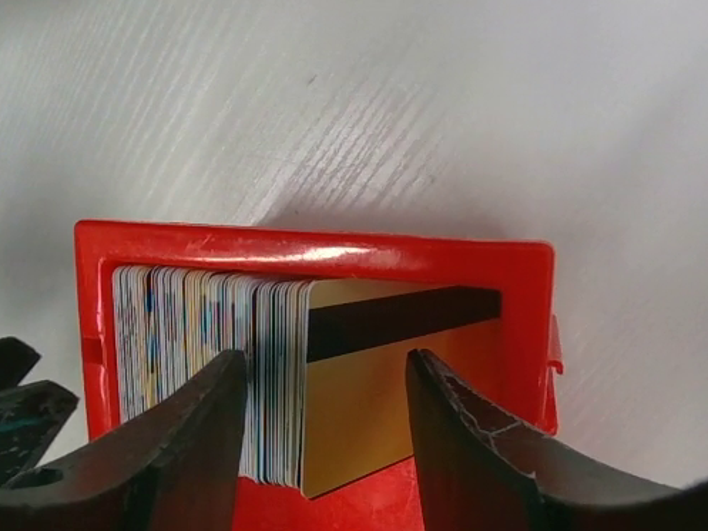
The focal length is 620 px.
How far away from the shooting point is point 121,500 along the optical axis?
6.2 centimetres

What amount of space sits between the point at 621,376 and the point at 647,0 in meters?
0.115

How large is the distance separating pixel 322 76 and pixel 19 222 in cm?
14.7

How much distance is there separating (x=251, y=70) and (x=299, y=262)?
0.348 ft

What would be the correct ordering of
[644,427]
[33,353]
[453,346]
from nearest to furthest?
[453,346] < [644,427] < [33,353]

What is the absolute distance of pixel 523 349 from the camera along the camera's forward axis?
133 mm

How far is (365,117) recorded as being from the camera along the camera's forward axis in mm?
213

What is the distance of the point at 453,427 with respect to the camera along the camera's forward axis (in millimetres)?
95

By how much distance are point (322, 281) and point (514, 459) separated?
2.81 inches

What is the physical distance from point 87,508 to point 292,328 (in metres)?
0.093

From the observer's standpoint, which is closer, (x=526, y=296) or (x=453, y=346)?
(x=526, y=296)

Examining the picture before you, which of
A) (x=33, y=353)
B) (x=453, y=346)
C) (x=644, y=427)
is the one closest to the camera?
(x=453, y=346)

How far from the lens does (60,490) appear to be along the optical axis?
2.52 inches

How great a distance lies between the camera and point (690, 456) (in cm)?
20.0

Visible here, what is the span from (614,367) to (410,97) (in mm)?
111

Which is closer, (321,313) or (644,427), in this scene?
(321,313)

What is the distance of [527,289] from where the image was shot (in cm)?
13.0

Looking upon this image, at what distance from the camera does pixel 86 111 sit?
0.794 feet

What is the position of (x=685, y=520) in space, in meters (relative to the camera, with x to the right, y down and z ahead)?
(0.021, 0.016, 0.039)

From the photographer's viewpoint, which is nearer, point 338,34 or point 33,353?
point 338,34

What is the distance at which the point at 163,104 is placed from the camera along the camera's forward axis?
9.16 inches

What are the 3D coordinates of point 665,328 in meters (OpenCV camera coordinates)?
(0.098, 0.020, 0.196)

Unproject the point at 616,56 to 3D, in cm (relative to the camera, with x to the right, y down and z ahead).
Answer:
(7.9, -6.3, 19.0)
